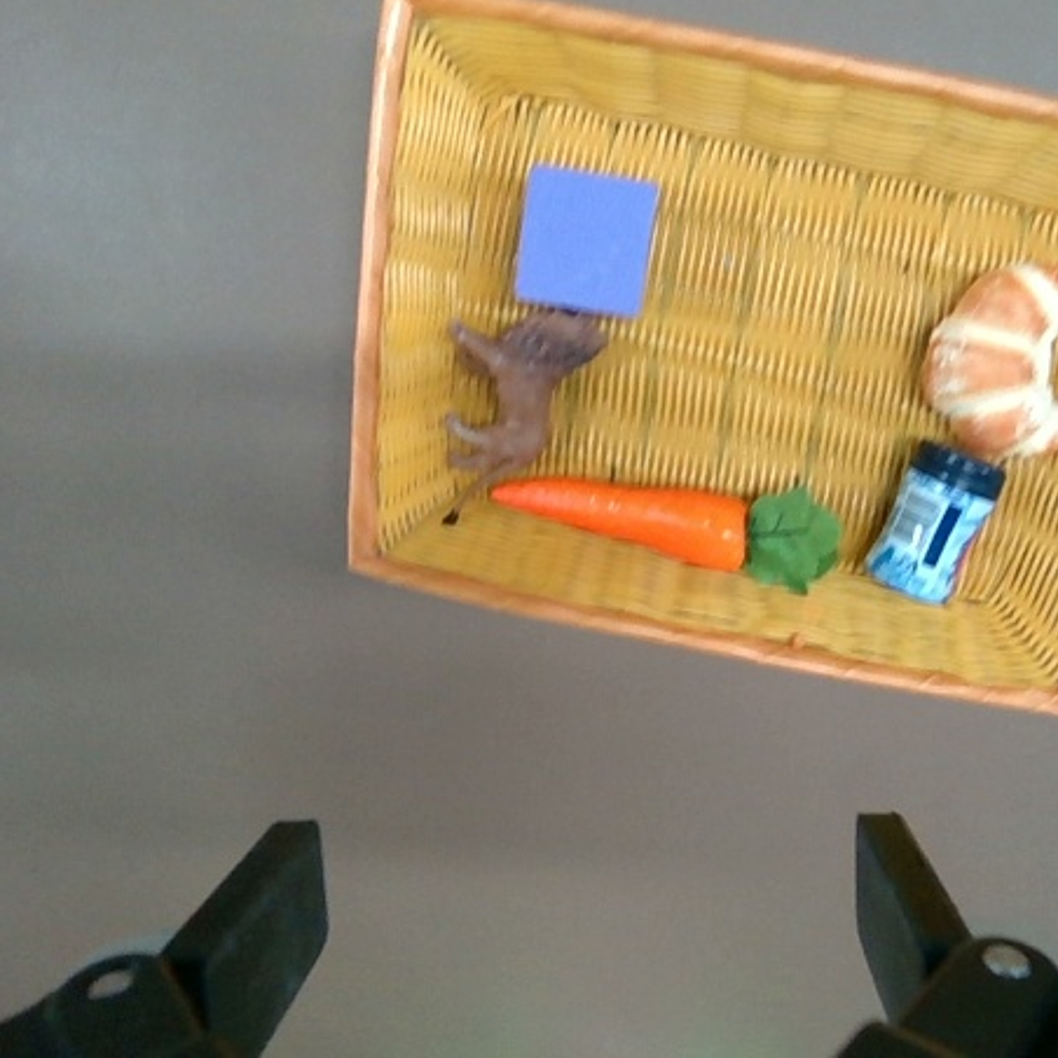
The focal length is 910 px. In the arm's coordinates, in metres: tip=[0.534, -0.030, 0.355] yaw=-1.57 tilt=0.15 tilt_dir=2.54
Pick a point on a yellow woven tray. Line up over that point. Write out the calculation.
Yellow woven tray: at (843, 190)
Going straight down, the gripper lands at: (681, 459)
Offset right in the image ≈ 0.083 m
Offset up in the image ≈ 0.140 m
Image right, in the arm's axes = (cos(yaw), sin(yaw)) = (cos(-1.57), sin(-1.57)) = (0.001, -1.000)
Image up, in the arm's axes = (-sin(yaw), cos(yaw)) = (1.000, 0.001)
Move = offset right · image right + offset up · image up = 0.083 · (0.001, -1.000) + 0.140 · (1.000, 0.001) = (0.140, -0.083) m
Target = tip + move = (0.534, -0.030) + (0.140, -0.083) = (0.674, -0.113) m
Length of the move = √(0.140² + (-0.083)²) = 0.163 m
Lined up to begin with (within 0.02 m)? 0.163 ≥ 0.02, so no
